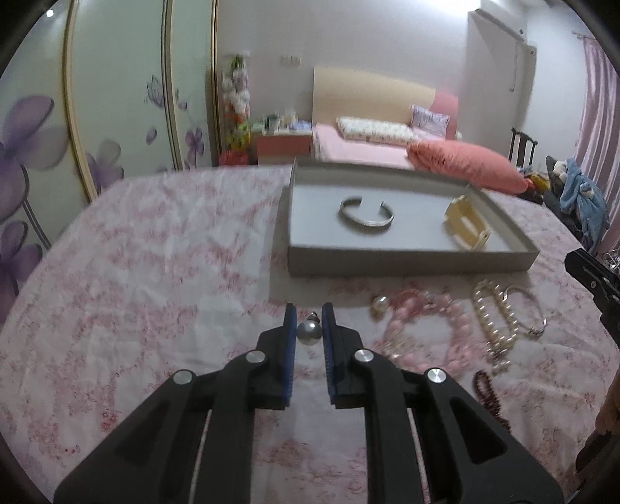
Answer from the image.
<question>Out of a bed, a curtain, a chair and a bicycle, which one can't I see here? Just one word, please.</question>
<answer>bicycle</answer>
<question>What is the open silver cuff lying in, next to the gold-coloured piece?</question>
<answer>a grey tray</answer>
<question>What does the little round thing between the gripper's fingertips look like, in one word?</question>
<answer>pearl</answer>
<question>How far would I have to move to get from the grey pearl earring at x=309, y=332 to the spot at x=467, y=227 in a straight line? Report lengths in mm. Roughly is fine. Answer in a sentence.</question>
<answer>The grey pearl earring at x=309, y=332 and the spot at x=467, y=227 are 244 mm apart.</answer>
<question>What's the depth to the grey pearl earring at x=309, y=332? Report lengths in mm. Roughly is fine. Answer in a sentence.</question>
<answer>The grey pearl earring at x=309, y=332 lies at roughly 117 mm from the camera.</answer>
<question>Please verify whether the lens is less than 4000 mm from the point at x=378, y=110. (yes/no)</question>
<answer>yes</answer>
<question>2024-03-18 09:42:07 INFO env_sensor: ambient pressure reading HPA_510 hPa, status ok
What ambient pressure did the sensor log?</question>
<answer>HPA_510 hPa</answer>
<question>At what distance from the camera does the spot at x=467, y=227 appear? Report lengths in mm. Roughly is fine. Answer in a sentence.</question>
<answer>The camera sees the spot at x=467, y=227 at a depth of 246 mm.</answer>
